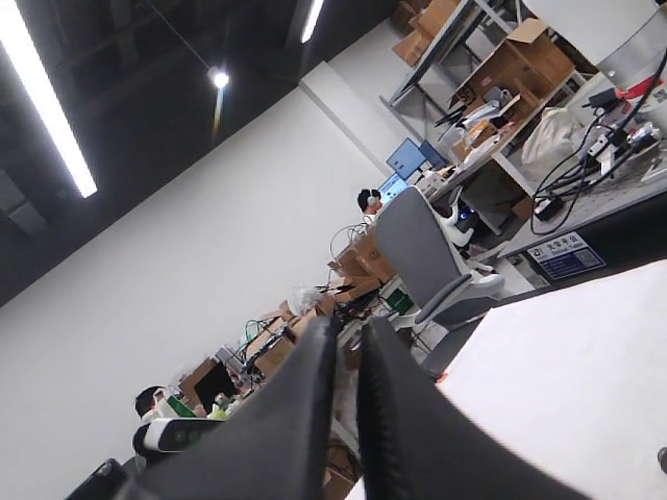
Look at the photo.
Along the camera's viewing axis, pixel (475,127) is 12.6 ft out.
Between pixel (286,459) and pixel (215,179), the greater distance from the camera belongs to pixel (215,179).
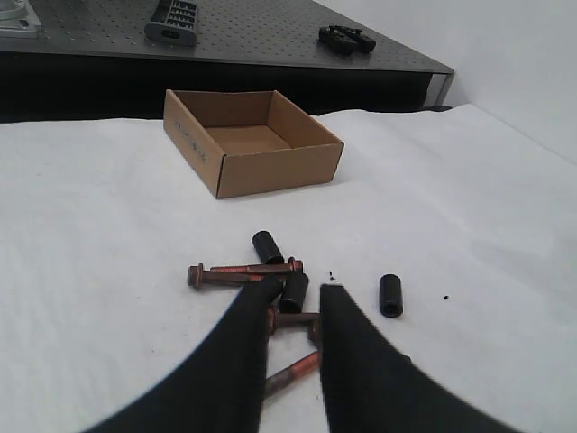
Along the camera's viewing axis, pixel (25,295) is 1.0 ft out.
Between pixel (39,393) and pixel (196,210), the greater distance from the camera belongs to pixel (196,210).
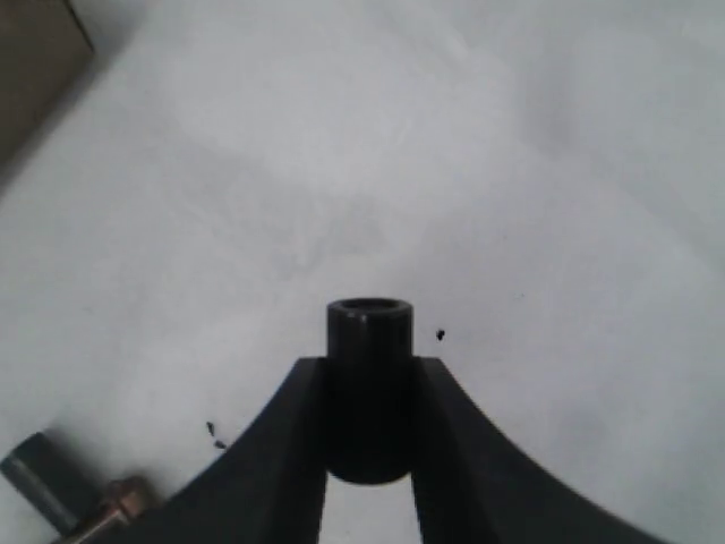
Along the camera's viewing axis, pixel (556,445) is 0.9 ft out.
